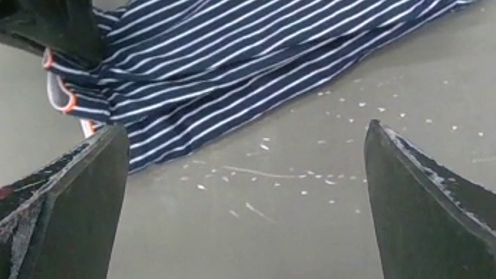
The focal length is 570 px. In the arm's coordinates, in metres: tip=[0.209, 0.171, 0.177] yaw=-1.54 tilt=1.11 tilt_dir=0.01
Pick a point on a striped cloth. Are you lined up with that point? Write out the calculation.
Striped cloth: at (258, 26)
Where the gripper would land if lowered vertically: (235, 175)
Error right in the image ≈ 0.010 m
Error up in the image ≈ 0.081 m
Image right, in the arm's axes = (cos(yaw), sin(yaw)) = (cos(-1.54), sin(-1.54)) = (0.031, -1.000)
Image up, in the arm's axes = (-sin(yaw), cos(yaw)) = (1.000, 0.031)
Move = error right × image right + error up × image up = 0.010 × (0.031, -1.000) + 0.081 × (1.000, 0.031) = (0.081, -0.007) m
Target = tip + move = (0.209, 0.171) + (0.081, -0.007) = (0.290, 0.164) m
Distance to move = √(0.081² + (-0.007)²) = 0.081 m
Lined up (within 0.02 m)? 0.081 ≥ 0.02, so no
